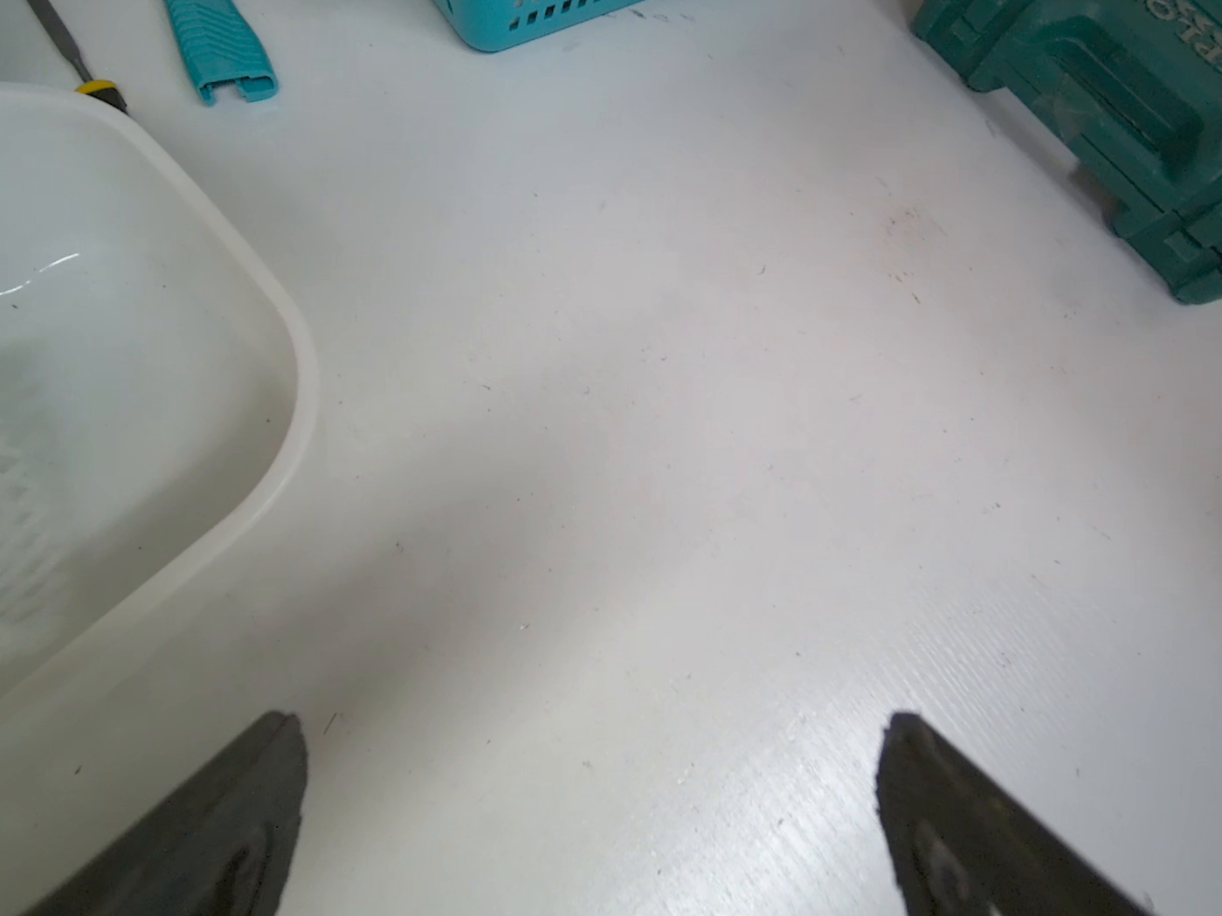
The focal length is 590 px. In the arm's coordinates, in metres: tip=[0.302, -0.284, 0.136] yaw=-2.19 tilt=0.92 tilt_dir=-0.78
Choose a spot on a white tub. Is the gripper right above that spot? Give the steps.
White tub: at (293, 361)
Where the gripper would land: (522, 719)
Offset right in the image ≈ -0.077 m
Offset up in the image ≈ 0.091 m
Image right, in the arm's axes = (cos(yaw), sin(yaw)) = (cos(-2.19), sin(-2.19)) = (-0.580, -0.814)
Image up, in the arm's axes = (-sin(yaw), cos(yaw)) = (0.814, -0.580)
Move = offset right × image right + offset up × image up = -0.077 × (-0.580, -0.814) + 0.091 × (0.814, -0.580) = (0.119, 0.010) m
Goal = tip + move = (0.302, -0.284) + (0.119, 0.010) = (0.421, -0.274) m
Length of the move = √(0.119² + 0.010²) = 0.119 m
Lined up (within 0.02 m)? 0.119 ≥ 0.02, so no
